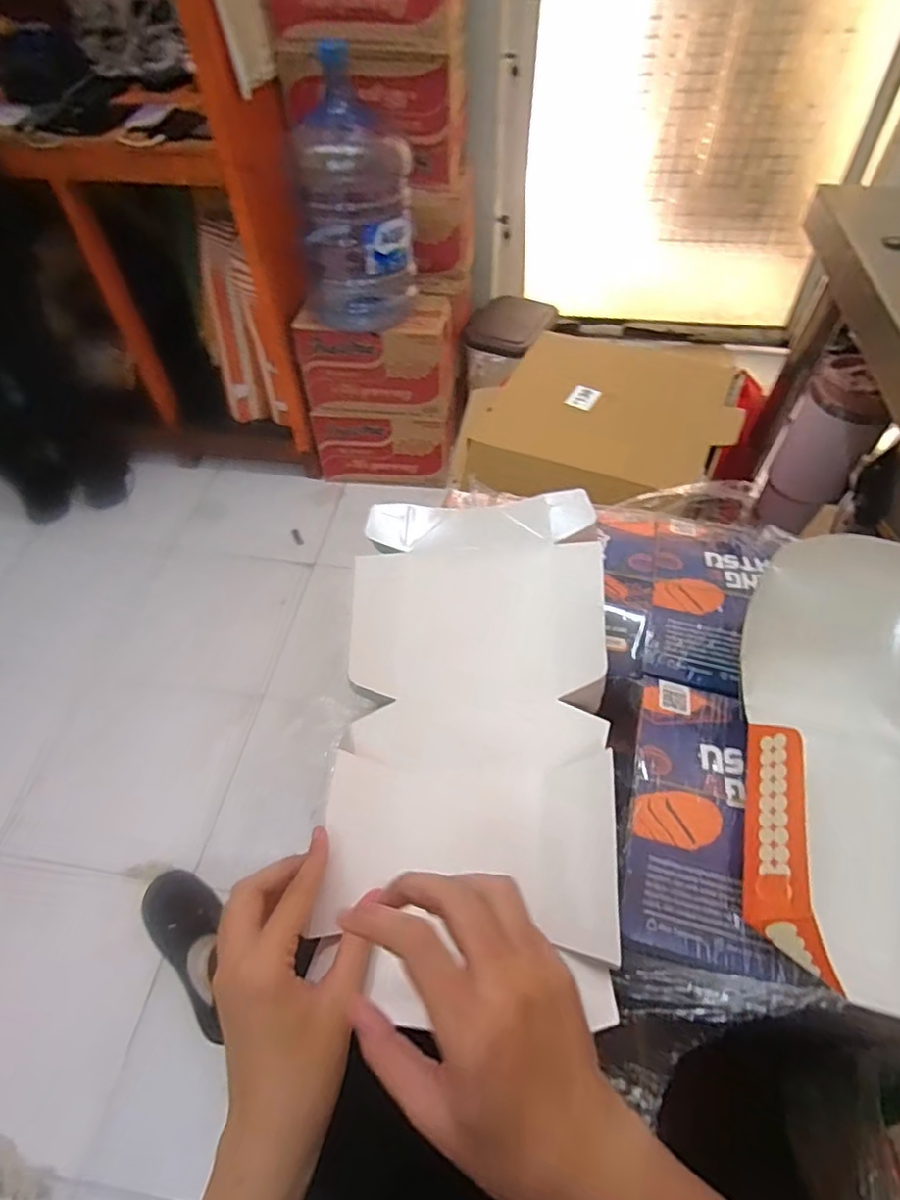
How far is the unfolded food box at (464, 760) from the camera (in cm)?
38.2
